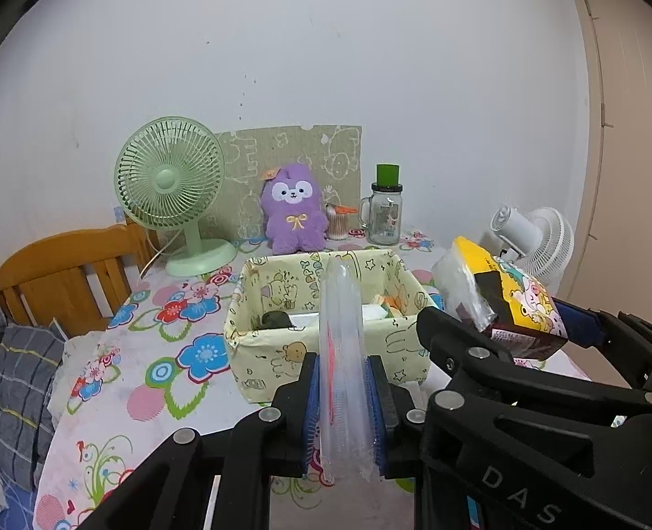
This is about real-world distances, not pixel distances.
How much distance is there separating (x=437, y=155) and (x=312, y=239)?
45.0 cm

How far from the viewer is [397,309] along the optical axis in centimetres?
30.8

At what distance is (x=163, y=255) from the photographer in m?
0.642

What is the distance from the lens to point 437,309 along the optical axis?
4.34 inches

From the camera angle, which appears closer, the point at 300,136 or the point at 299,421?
the point at 299,421

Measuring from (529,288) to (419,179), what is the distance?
701mm

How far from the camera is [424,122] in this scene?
673 millimetres

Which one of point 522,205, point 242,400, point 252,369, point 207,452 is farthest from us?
point 522,205

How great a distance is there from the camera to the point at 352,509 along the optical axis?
0.157 m

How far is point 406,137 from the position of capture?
685mm

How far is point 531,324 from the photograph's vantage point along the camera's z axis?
9.2cm

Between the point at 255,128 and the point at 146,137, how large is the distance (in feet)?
0.960

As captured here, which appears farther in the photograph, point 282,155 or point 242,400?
point 282,155

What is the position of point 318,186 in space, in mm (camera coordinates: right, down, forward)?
(-19, -202, 702)

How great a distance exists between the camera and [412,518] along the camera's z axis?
5.60 inches

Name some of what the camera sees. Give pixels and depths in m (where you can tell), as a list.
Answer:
- clear plastic sleeve (343, 335)
- fabric bin (264, 354): 0.219 m
- floral table (155, 381): 0.279 m

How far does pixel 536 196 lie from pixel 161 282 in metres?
1.233

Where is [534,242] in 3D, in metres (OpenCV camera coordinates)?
(0.617, -0.082, 0.665)
